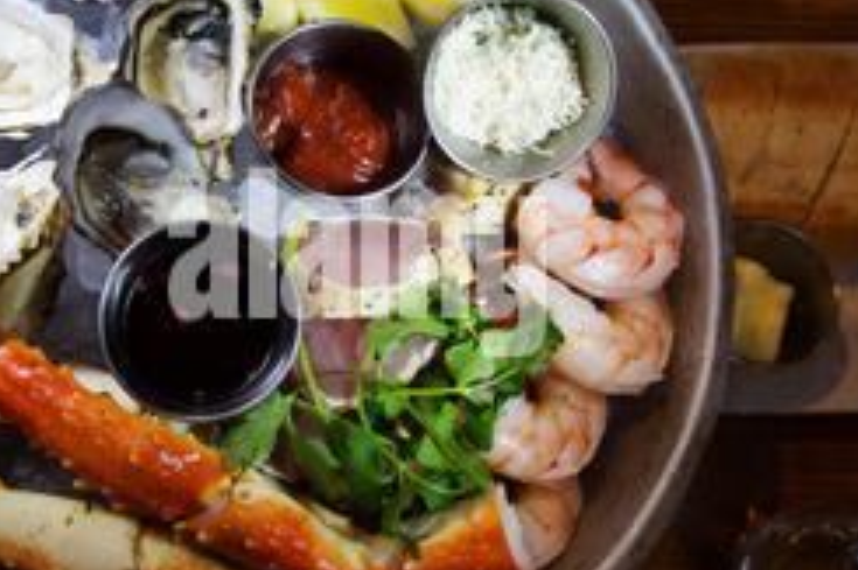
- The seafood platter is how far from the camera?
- It's roughly 18.1 in from the lens.
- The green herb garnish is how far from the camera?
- It's roughly 18.2 in from the lens.
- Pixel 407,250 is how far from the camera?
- It's roughly 18.7 in from the lens.
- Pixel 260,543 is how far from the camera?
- It's roughly 17.4 in from the lens.
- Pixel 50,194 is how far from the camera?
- It's roughly 17.6 in from the lens.
